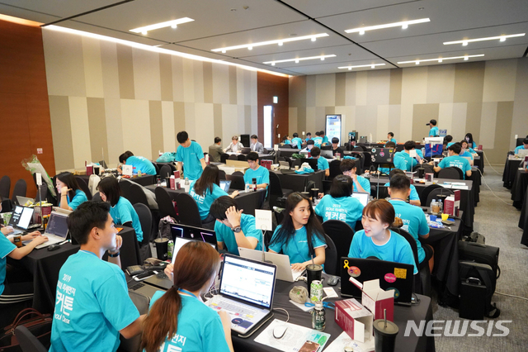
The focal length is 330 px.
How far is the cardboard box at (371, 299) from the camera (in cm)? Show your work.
Edge pixels: (349, 278), (393, 321)
Actual span ~ 33.0 cm
Span in the image = sqrt((393 - 349)**2 + (321 - 278)**2) = 62 px
Distance from the camera = focal length * actual span / span in the image = 330 * 33.0 / 62 = 175.6 cm
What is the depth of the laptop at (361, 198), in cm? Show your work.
Edge pixels: (351, 195), (369, 195)
Actual span ~ 22.6 cm
Span in the image = 369 - 351 = 18 px
Distance from the camera = focal length * actual span / span in the image = 330 * 22.6 / 18 = 414.3 cm
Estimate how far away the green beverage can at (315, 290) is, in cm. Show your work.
Edge pixels: (316, 279), (316, 302)
Actual span ~ 14.0 cm
Span in the image = 302 - 279 = 23 px
Distance from the camera = focal length * actual span / span in the image = 330 * 14.0 / 23 = 200.9 cm
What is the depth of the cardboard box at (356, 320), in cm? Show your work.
Edge pixels: (353, 298), (353, 339)
Actual span ~ 21.6 cm
Span in the image = 339 - 298 = 41 px
Distance from the camera = focal length * actual span / span in the image = 330 * 21.6 / 41 = 173.9 cm
